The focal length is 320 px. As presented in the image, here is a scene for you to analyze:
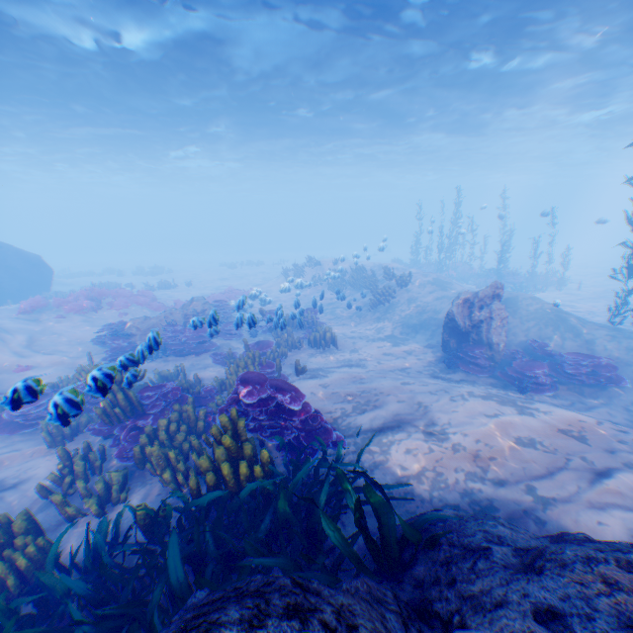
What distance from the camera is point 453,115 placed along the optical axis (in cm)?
2367

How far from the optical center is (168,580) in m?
3.07

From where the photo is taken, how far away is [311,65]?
15.8m

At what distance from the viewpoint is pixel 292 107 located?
21281mm

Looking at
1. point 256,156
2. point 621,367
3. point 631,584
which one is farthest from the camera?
point 256,156

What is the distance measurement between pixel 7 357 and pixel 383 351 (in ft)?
48.3

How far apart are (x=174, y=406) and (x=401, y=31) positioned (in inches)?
653

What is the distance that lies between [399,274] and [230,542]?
17.8 m

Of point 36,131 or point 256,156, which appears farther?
point 256,156

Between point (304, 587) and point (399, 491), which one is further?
point (399, 491)

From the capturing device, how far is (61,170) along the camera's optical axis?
135 ft

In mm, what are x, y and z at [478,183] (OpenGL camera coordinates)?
(33786, 27793, -66125)

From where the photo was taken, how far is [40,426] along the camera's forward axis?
841 centimetres

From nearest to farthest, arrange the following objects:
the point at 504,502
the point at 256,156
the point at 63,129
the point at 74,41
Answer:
the point at 504,502
the point at 74,41
the point at 63,129
the point at 256,156

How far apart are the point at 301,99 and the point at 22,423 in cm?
2135

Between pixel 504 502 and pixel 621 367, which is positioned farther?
pixel 621 367

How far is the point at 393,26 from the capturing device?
505 inches

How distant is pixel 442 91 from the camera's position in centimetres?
1934

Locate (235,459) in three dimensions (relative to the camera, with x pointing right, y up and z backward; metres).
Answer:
(-1.23, -2.19, -4.84)

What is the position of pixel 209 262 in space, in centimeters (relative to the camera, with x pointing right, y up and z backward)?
(-1647, 827, -4856)

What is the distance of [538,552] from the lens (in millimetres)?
2701

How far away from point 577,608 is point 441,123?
3039 centimetres

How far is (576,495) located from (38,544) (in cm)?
726
